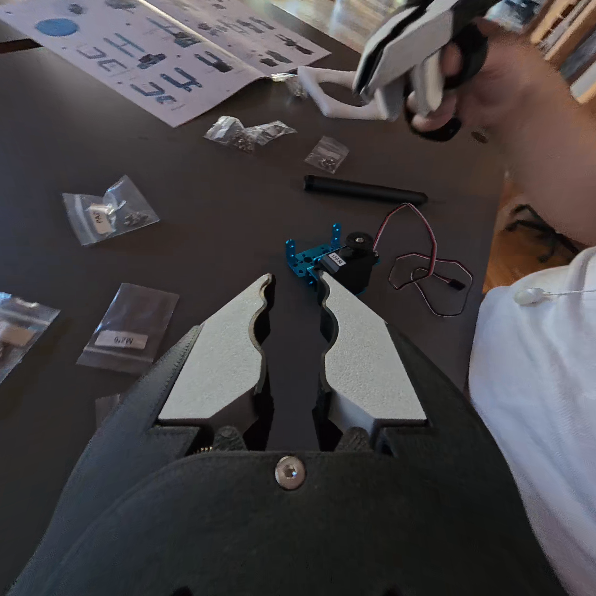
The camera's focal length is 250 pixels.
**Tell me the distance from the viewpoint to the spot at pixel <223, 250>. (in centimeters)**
22.3 centimeters.

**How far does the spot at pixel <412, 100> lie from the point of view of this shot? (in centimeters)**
23.9 centimeters.

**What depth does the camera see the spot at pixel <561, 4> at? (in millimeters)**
3944 millimeters.

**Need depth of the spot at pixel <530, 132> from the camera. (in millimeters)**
258 millimeters.

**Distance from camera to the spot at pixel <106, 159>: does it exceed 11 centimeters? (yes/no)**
Yes.

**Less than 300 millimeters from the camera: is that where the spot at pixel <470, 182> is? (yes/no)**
No.

